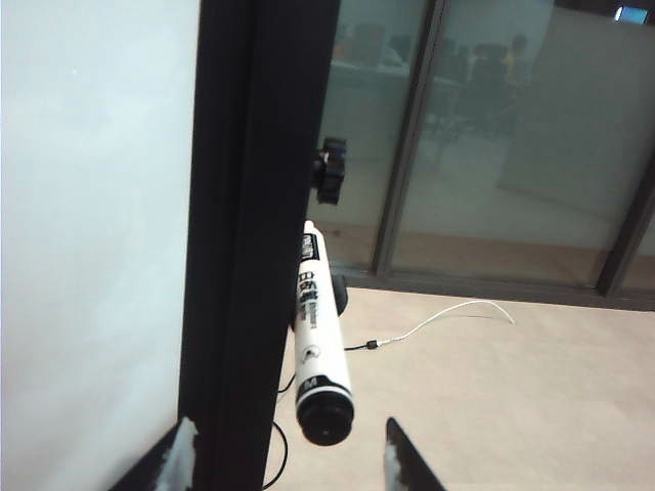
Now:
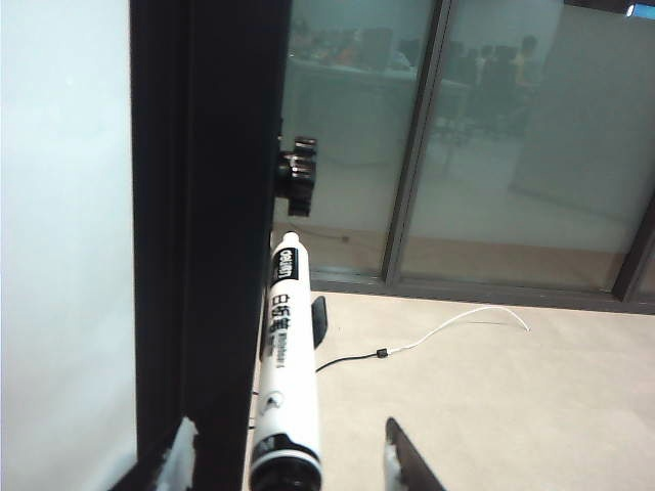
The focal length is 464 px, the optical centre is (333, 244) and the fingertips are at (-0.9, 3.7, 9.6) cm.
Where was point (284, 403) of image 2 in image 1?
[321, 354]
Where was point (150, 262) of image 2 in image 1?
[203, 243]
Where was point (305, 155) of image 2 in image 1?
[336, 153]
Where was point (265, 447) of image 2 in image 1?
[309, 385]
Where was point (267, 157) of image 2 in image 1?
[309, 154]
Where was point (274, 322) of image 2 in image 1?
[304, 294]
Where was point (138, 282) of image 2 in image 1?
[190, 263]
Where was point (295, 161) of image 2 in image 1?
[327, 157]
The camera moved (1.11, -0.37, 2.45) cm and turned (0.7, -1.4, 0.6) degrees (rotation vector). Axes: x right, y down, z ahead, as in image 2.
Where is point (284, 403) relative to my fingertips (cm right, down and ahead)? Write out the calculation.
In image 1: (321, 354)
Lens distortion: small
With the camera's turn undone = (321, 354) rotated by (-0.7, 1.4, -0.6) degrees = (334, 360)
Parallax in x = 334 - 284 = 50 px
Pixels from centre = 334 - 333 = 1 px
Depth = (focal length × move right - pixels from centre × move ahead) / parallax = (464 × 1.11 - 1 × 2.45) / 50 = (515.04 - 2.45) / 50 = 512.59 / 50 = 10.3 cm
Right of the camera = (x - centre x) × depth / focal length = (284 - 333) × 10.3 / 464 = -1.1 cm
Down from the camera = (y - centre y) × depth / focal length = (403 - 244) × 10.3 / 464 = 3.5 cm
From the fingertips = (right, down, depth) - fingertips = (-1.1, 3.5, 10.3) - (-0.9, 3.7, 9.6) = (-0.2, -0.2, 0.7) cm
If I closed now, would that point be between the fingertips? maybe
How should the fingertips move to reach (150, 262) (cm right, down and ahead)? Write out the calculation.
In image 1: (203, 243)
Lens distortion: small
With the camera's turn undone = (203, 243) rotated by (-0.7, 1.4, -0.6) degrees = (215, 250)
Parallax in x = 215 - 150 = 65 px
Pixels from centre = 215 - 333 = -118 px
Depth = (focal length × move right - pixels from centre × move ahead) / parallax = (464 × 1.11 - (-118) × 2.45) / 65 = (515.04 - (-289.1)) / 65 = 804.14 / 65 = 12.4 cm
Right of the camera = (x - centre x) × depth / focal length = (150 - 333) × 12.4 / 464 = -4.9 cm
Down from the camera = (y - centre y) × depth / focal length = (262 - 244) × 12.4 / 464 = 0.5 cm
From the fingertips = (right, down, depth) - fingertips = (-4.9, 0.5, 12.4) - (-0.9, 3.7, 9.6) = (-4.0, -3.2, 2.8) cm
If I closed now, would that point be between the fingertips? no
